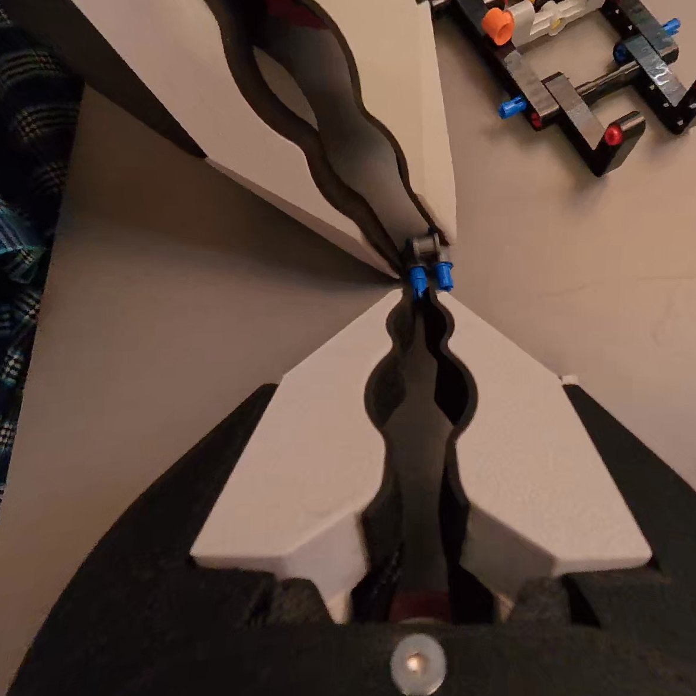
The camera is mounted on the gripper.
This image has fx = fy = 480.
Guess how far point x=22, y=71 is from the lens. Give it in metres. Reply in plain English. Depth: 0.196 m.
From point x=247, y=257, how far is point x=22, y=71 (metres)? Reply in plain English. Roughly 0.113 m.
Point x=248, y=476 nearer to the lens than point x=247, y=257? Yes
